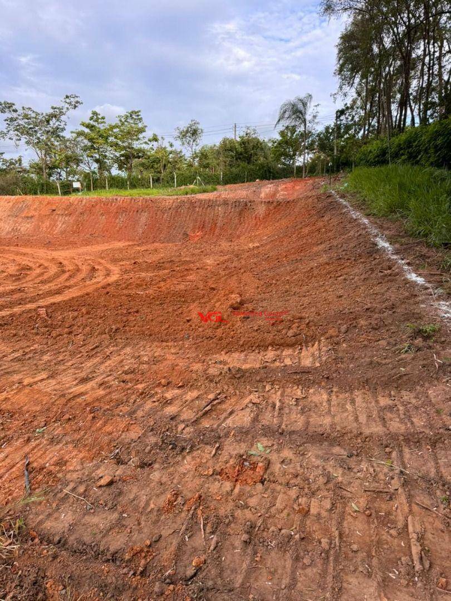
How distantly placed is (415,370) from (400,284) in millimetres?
1731

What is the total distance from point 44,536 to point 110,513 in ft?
1.09

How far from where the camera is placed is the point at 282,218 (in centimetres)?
1123

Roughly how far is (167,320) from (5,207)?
15.0 meters

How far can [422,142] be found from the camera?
921 centimetres

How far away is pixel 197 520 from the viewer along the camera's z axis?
68.9 inches

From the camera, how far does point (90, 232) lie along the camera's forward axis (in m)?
13.2

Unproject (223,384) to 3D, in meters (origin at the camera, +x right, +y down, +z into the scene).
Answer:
(-0.02, 0.79, 3.03)

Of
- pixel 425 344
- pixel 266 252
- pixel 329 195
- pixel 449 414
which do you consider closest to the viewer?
pixel 449 414

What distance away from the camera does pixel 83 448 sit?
2.29m

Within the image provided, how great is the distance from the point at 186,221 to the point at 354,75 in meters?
13.9

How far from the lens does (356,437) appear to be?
2.21 metres

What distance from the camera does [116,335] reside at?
4168mm

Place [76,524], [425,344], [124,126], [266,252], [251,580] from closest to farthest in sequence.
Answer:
[251,580] → [76,524] → [425,344] → [266,252] → [124,126]

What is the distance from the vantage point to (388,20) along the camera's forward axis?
1164 centimetres

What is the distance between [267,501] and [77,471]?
48.8 inches

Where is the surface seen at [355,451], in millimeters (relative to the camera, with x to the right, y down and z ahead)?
(851, 990, 2104)

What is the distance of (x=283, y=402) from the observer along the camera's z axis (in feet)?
8.82

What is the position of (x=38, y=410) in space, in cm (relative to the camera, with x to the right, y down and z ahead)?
(-159, 94, 273)

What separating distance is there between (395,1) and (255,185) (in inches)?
333

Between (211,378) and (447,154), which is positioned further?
(447,154)

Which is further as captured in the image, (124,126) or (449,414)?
(124,126)

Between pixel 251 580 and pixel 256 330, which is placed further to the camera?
pixel 256 330
